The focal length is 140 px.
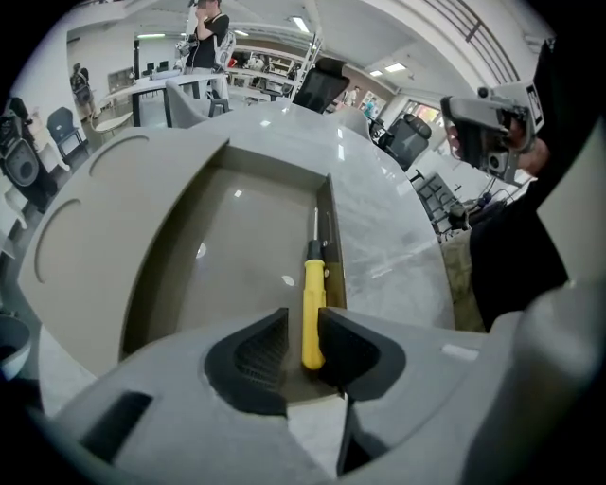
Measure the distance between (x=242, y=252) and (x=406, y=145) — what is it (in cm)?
227.8

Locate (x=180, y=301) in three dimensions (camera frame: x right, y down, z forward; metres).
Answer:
(-0.100, 0.051, 0.089)

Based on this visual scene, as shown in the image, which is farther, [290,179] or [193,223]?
[290,179]

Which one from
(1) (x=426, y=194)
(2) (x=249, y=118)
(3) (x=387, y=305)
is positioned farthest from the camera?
(1) (x=426, y=194)

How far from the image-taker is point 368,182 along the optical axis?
0.320 metres

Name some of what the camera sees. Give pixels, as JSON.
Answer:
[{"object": "yellow handle", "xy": [312, 298]}]

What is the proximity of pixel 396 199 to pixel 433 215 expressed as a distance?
2914 millimetres

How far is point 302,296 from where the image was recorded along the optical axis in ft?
0.435

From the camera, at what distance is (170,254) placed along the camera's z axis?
100 millimetres

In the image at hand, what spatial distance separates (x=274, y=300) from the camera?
121 millimetres

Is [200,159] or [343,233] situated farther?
[343,233]

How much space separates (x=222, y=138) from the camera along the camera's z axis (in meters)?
0.130

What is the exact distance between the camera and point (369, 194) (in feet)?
0.953

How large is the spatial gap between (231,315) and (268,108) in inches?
22.45

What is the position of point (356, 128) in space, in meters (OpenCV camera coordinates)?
(0.484, -1.012, 1.079)

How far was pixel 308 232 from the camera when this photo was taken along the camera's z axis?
17.2 cm

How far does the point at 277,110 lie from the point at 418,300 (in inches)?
25.29

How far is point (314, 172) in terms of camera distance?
0.593 feet
